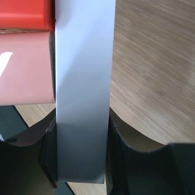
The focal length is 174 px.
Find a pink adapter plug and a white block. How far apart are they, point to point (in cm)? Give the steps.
Pink adapter plug: at (14, 68), depth: about 9.5 cm
White block: at (83, 71), depth: about 9.4 cm
Gap in the image plane: about 3.8 cm
Depth gap = 9.5 - 9.4 = 0.1 cm
Distance = sqrt(gap in the image plane^2 + depth gap^2) = sqrt(3.8^2 + 0.1^2) = 3.8 cm
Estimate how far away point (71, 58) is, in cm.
9.3
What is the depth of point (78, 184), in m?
0.316
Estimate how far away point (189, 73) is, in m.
0.200
